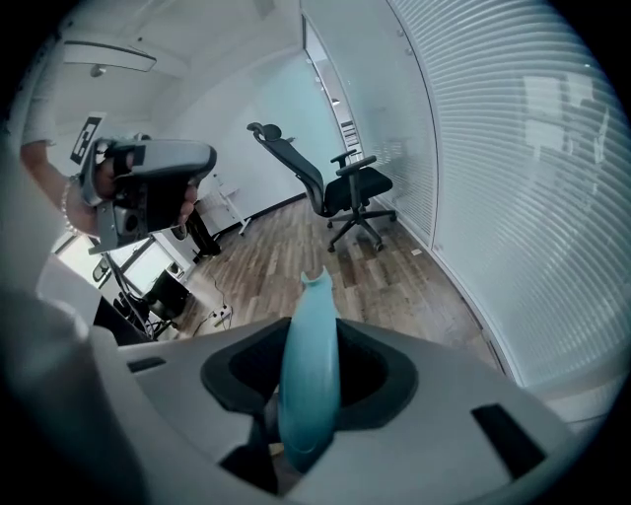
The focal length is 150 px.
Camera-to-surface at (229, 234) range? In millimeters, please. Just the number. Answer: 2965
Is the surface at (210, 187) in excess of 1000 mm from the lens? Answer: yes
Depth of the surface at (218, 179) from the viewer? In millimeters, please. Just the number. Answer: 2404
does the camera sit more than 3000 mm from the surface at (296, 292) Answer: no
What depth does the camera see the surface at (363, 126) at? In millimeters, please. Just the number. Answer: 1140
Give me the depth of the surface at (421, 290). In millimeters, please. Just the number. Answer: 736
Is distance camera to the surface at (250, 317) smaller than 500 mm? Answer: no
